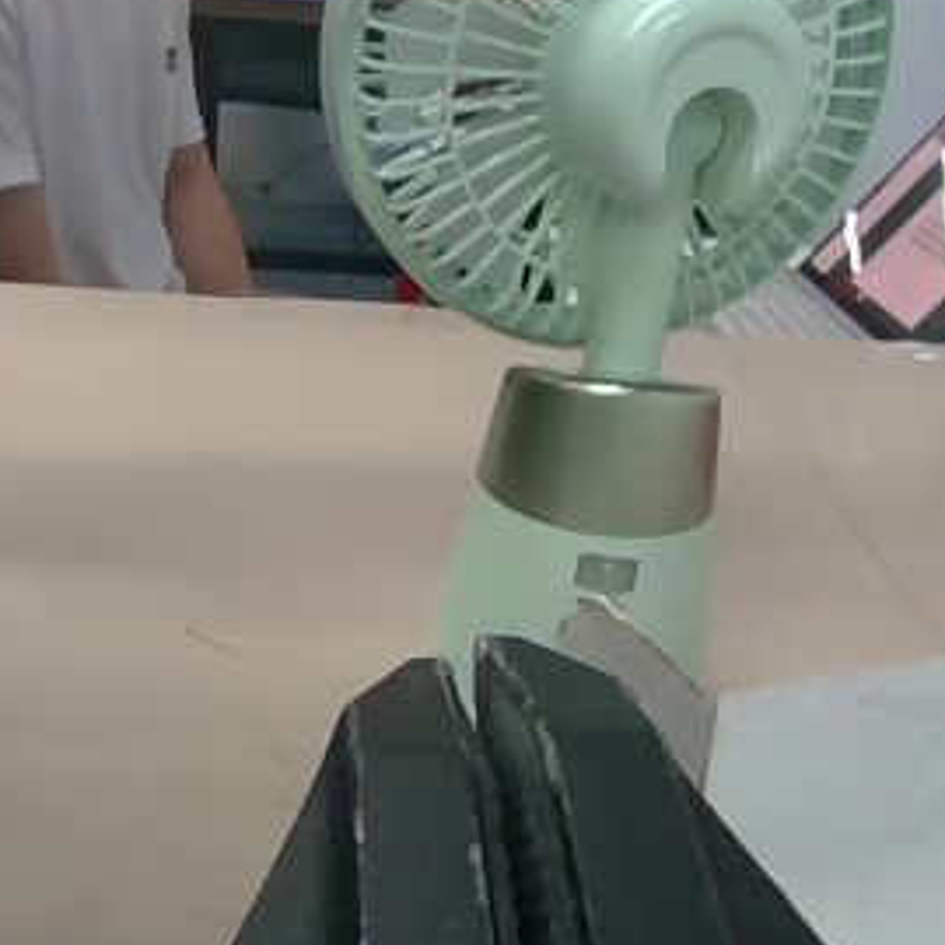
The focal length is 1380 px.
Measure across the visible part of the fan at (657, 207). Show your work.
Real size ≈ 13.9 cm
Endpoints: (359, 203), (839, 210)
Size in pixels = √((839 - 359)² + (210 - 203)²) = 480 px
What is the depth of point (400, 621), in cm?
47.6
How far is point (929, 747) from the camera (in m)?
0.261
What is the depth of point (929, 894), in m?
0.228
